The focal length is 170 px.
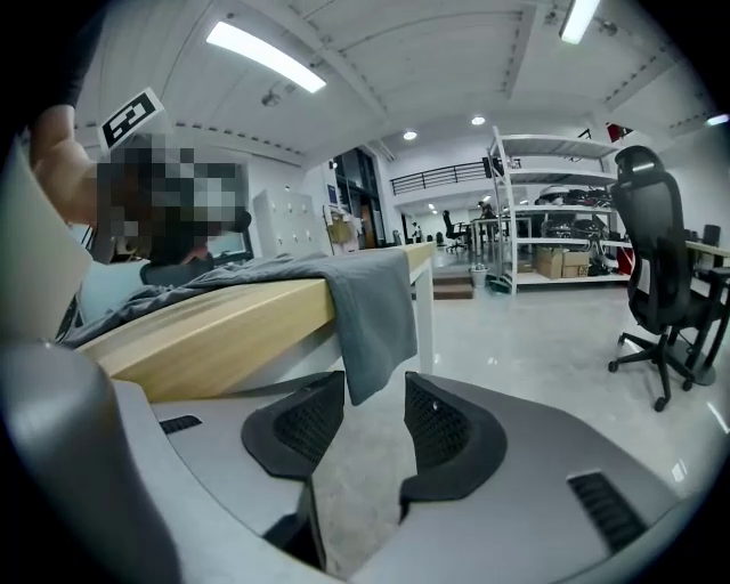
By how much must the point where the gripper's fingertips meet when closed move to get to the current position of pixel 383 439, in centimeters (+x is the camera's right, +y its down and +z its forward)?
(5.0, 59.6, 51.3)

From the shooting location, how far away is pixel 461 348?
112.8 cm

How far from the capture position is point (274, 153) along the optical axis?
7.456ft

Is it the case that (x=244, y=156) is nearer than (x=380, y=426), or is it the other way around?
(x=380, y=426)

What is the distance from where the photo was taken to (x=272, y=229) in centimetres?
206.5

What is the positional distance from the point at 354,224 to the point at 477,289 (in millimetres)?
3052

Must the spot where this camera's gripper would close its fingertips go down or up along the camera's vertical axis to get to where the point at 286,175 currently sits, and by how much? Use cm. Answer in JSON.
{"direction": "up", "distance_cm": 223.8}

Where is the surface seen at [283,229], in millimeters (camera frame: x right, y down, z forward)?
(-1278, -882, 2195)

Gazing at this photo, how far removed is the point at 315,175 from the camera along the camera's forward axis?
10.845ft

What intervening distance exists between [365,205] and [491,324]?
5.23m

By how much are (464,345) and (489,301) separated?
34.46 inches

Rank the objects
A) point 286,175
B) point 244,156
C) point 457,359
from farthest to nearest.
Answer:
point 286,175 → point 244,156 → point 457,359

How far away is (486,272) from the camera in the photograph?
2106 mm

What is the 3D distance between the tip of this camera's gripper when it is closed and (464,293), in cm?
210.5

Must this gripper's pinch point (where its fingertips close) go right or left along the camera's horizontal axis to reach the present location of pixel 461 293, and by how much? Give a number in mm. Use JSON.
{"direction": "right", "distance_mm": 1048}

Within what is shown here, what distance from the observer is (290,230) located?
2.29 meters

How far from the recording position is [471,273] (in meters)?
2.22

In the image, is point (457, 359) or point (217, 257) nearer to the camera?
point (457, 359)

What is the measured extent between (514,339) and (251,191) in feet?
11.96

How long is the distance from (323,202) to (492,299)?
146.81 inches

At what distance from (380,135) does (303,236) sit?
210.7 centimetres

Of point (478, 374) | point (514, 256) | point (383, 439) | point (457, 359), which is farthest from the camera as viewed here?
point (514, 256)

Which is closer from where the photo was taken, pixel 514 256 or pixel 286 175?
pixel 514 256

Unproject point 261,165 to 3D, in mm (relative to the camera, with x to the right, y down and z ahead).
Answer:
(-1856, -2092, 2177)

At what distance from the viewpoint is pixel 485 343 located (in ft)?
3.63

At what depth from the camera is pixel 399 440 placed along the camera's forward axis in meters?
0.60

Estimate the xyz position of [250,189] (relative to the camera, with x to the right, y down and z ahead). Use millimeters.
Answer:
(-1889, -1565, 2075)
